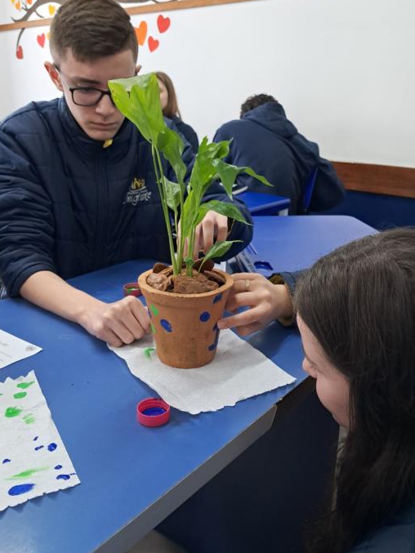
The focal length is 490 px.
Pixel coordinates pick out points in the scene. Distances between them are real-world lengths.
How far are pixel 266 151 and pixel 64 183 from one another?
155 cm

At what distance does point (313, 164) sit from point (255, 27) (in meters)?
1.29

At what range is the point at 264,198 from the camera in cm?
228

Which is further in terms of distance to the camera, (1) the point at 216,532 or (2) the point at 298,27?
(2) the point at 298,27

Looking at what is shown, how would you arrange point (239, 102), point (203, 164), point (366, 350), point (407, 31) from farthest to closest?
point (239, 102), point (407, 31), point (203, 164), point (366, 350)

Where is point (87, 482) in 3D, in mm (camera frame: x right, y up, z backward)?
(-138, -235, -568)

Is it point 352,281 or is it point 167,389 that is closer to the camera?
point 352,281

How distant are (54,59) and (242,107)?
204 centimetres

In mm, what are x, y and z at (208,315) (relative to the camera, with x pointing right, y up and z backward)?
(2, -61, -768)

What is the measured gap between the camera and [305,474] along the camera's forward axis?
1260 millimetres

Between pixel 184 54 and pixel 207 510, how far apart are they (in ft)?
11.1

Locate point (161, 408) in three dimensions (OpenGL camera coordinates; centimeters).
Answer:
(-7, -19, -70)

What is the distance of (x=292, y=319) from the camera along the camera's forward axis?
960 mm

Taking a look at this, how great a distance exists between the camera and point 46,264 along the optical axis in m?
1.05

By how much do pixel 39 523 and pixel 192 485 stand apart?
18 cm

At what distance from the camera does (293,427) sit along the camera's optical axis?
1.22 meters

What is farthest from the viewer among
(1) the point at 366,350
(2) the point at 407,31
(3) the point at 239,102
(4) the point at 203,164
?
(3) the point at 239,102

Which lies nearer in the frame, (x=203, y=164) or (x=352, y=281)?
(x=352, y=281)

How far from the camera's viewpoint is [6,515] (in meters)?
0.52

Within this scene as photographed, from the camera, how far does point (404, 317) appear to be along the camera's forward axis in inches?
20.9

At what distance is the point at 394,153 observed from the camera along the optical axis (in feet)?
9.43

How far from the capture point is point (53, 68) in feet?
3.64

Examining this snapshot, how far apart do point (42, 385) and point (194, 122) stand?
11.1 feet
